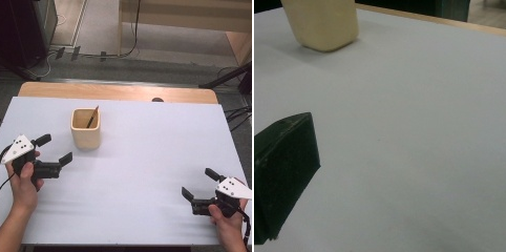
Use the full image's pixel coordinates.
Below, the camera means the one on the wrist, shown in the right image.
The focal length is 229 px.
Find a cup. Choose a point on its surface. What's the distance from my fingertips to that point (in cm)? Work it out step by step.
Where the fingertips would meet: at (432, 139), depth ≈ 11.2 cm
Cup: at (322, 21), depth ≈ 31.7 cm
Ahead = object depth − fingertip depth = 31.7 − 11.2 = 20.5 cm
Right of the fingertips ≈ -13.7 cm
Down from the fingertips ≈ -15.2 cm
Straight-line distance = √(ahead² + right² + down²) = √(20.5² + (-13.7)² + (-15.2)²) = 29.0 cm
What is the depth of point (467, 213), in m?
0.15
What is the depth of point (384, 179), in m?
0.17
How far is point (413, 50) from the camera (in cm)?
35.0
